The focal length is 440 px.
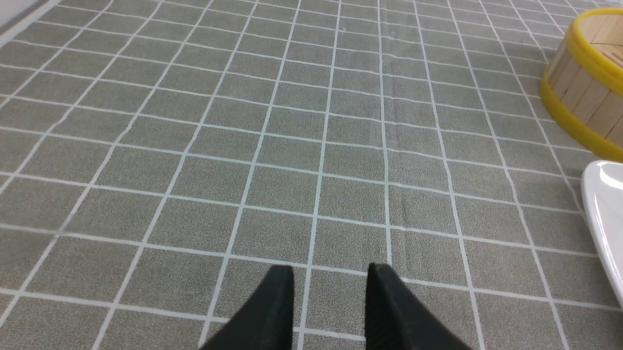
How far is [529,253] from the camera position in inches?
11.11

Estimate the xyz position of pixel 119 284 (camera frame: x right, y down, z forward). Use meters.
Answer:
(-0.101, 0.054, 0.230)

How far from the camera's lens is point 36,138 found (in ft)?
0.988

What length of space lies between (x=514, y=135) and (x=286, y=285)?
334mm

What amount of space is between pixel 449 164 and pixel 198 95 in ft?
0.685

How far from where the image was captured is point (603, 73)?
0.353 metres

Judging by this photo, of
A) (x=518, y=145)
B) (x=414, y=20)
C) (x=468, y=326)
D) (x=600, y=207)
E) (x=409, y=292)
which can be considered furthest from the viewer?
(x=414, y=20)

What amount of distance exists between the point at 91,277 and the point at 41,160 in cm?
10.4

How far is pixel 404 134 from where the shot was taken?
35.9 cm

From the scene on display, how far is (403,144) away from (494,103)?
0.403 ft

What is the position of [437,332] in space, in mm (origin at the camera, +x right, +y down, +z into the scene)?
(23, 28, 82)

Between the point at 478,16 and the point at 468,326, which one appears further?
the point at 478,16

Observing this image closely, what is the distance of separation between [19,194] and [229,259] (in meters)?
0.134

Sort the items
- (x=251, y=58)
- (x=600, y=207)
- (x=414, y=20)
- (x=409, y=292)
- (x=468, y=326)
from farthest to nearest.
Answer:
1. (x=414, y=20)
2. (x=251, y=58)
3. (x=600, y=207)
4. (x=468, y=326)
5. (x=409, y=292)

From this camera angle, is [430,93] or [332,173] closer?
[332,173]

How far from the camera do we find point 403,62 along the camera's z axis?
44.9 cm

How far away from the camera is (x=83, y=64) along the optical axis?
372 mm

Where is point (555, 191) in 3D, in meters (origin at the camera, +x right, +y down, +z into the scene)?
(0.181, 0.008, 0.331)

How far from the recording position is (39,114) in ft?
1.047

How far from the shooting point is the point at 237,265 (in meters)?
0.248

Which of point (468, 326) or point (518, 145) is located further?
point (518, 145)

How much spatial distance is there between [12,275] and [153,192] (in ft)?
0.279

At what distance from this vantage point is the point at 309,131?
0.345 metres
